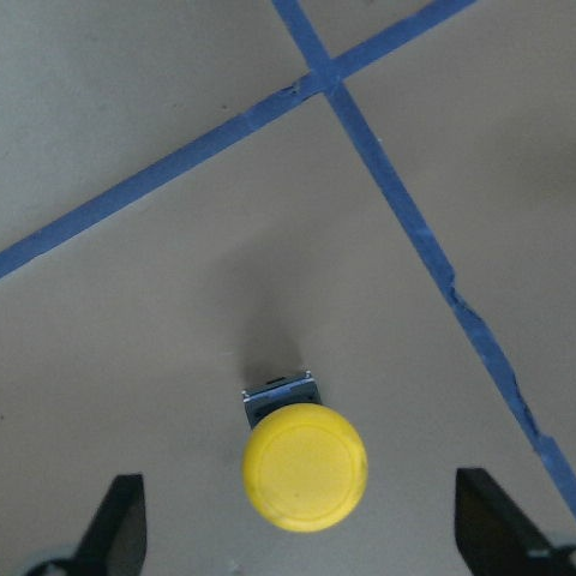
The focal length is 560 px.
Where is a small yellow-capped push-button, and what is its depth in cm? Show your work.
Position in the image: (305, 462)
Edge pixels: (304, 403), (304, 531)
Size in the image = 531 - 403 = 128 px
Real size ≈ 3.8 cm
Distance = focal length × real size / size in the image = 560 × 3.8 / 128 = 16.6 cm
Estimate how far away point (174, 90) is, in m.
0.25
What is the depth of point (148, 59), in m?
0.25
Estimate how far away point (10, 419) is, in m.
0.25
